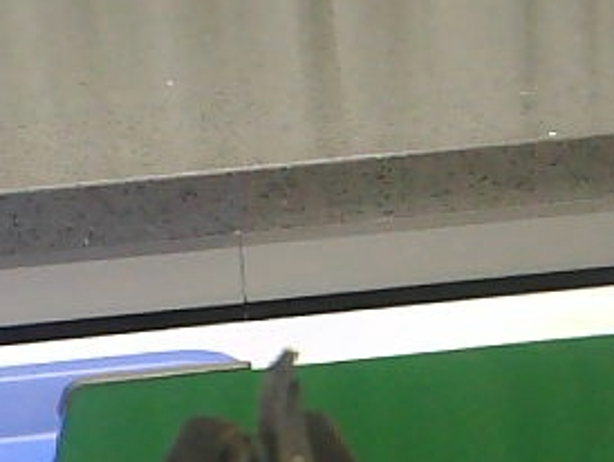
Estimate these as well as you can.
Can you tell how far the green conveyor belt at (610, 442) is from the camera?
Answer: The camera is 39.4cm from the green conveyor belt at (610, 442).
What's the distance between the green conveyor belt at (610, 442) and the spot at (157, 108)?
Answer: Just about 41.3cm.
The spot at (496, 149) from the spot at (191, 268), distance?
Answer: Straight line: 18.3cm.
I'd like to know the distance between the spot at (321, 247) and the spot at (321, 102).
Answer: Roughly 11.8cm.
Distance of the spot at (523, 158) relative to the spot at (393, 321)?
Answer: I get 11.6cm.
